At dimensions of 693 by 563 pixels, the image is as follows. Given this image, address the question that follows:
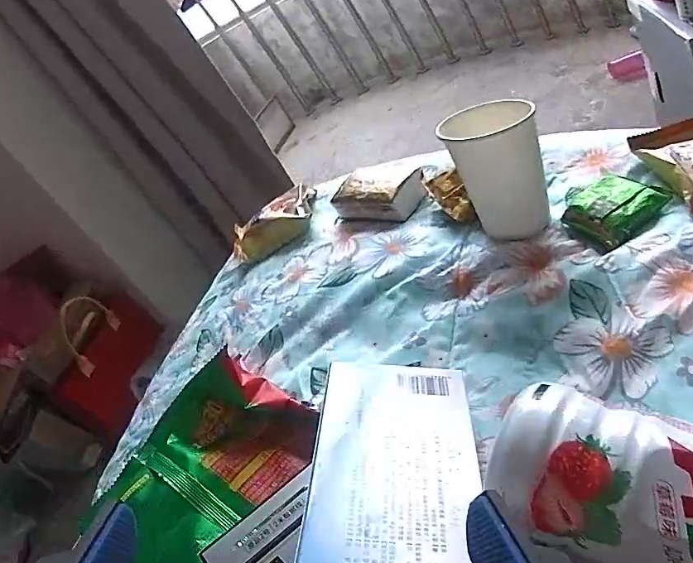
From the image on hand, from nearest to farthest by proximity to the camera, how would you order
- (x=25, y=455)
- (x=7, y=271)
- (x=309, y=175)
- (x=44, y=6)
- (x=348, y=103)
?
(x=44, y=6)
(x=25, y=455)
(x=7, y=271)
(x=309, y=175)
(x=348, y=103)

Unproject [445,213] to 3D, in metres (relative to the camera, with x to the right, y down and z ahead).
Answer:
(0.082, -0.058, 0.417)

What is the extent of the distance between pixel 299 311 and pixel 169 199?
1154 mm

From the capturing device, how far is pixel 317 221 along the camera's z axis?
504mm

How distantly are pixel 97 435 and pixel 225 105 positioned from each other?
3.167 ft

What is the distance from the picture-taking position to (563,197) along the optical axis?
0.362 m

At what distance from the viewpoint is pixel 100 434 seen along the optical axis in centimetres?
125.0

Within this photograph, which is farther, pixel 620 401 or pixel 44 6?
pixel 44 6

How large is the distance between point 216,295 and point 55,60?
107.2cm

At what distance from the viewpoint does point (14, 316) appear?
119.6cm

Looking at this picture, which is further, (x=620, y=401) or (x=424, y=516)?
(x=620, y=401)

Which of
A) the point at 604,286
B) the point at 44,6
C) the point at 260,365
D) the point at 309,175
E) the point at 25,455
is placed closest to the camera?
the point at 604,286

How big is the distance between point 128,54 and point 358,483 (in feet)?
4.192

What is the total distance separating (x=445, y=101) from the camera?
1.830 meters

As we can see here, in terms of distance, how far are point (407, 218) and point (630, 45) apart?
68.56 inches

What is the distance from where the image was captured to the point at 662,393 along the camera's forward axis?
22.0cm

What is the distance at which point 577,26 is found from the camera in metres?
1.841

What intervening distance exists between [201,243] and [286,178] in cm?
37.4

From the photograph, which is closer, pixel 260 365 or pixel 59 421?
pixel 260 365

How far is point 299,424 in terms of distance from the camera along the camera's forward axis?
29.3 cm

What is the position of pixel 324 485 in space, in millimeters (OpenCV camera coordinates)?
(-8, 80, 190)

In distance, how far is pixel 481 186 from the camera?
0.337 meters

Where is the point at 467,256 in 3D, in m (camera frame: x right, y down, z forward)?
(0.086, -0.020, 0.357)
